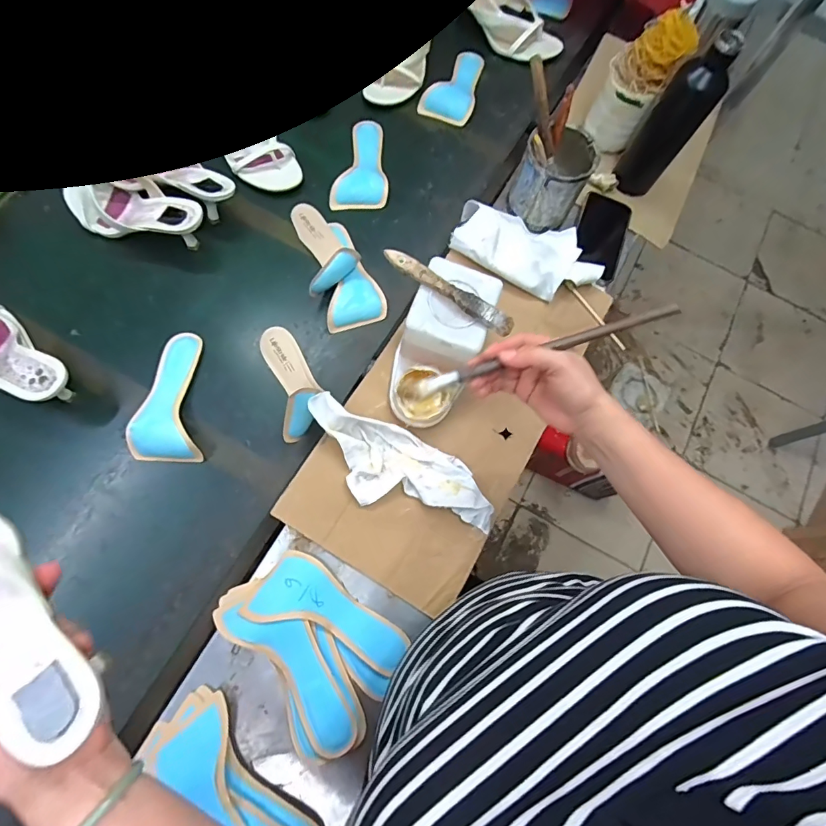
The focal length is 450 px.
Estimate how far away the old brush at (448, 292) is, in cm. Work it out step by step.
Edges: (384, 249), (511, 330)
Actual span parallel to the image plane ≈ 18.0 cm
Span in the image = √((511 − 384)² + (330 − 249)²) = 151 px
Distance = focal length × actual span / span in the image = 450 × 18.0 / 151 = 53.6 cm
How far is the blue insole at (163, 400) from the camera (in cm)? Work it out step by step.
Edges: (176, 334), (177, 462)
Actual span parallel to the image plane ≈ 17.3 cm
Span in the image = √((177 − 176)² + (462 − 334)²) = 128 px
Distance = focal length × actual span / span in the image = 450 × 17.3 / 128 = 60.8 cm
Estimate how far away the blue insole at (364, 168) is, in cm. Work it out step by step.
Edges: (359, 121), (359, 210)
Actual span parallel to the image plane ≈ 14.9 cm
Span in the image = 210 − 121 = 89 px
Distance = focal length × actual span / span in the image = 450 × 14.9 / 89 = 75.3 cm
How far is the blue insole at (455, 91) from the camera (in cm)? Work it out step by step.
Edges: (470, 51), (446, 123)
Actual span parallel to the image plane ≈ 13.9 cm
Span in the image = √((470 − 446)² + (123 − 51)²) = 76 px
Distance = focal length × actual span / span in the image = 450 × 13.9 / 76 = 82.3 cm
